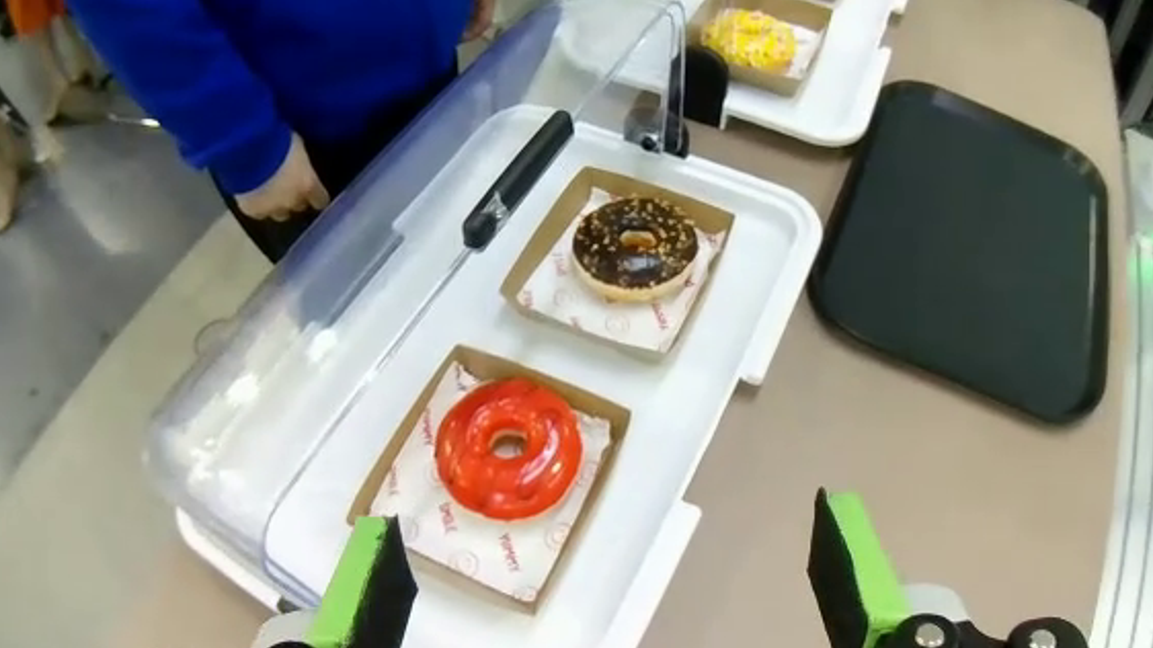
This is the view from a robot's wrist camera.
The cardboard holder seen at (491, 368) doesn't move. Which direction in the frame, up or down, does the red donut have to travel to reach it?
Up
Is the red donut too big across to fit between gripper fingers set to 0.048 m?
Yes
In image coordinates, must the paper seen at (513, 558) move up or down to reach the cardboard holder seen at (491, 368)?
Up
